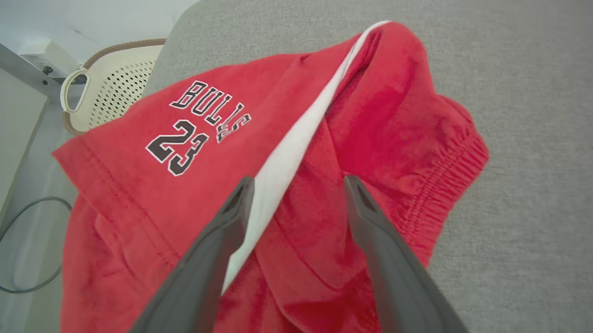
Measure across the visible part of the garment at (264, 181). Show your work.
Real size ≈ 20.3 cm
Edges: (79, 189), (479, 172)
Apparent size = √((479 − 79)² + (189 − 172)²) = 400 px
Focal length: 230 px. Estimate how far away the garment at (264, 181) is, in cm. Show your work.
Distance from the camera = focal length × real size / apparent size = 230 × 20.3 / 400 = 11.7 cm
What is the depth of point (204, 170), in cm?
12.5
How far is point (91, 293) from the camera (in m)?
0.12
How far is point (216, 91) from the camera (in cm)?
15.2
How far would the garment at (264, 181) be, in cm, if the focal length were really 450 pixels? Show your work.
Distance from the camera = focal length × real size / apparent size = 450 × 20.3 / 400 = 22.8 cm
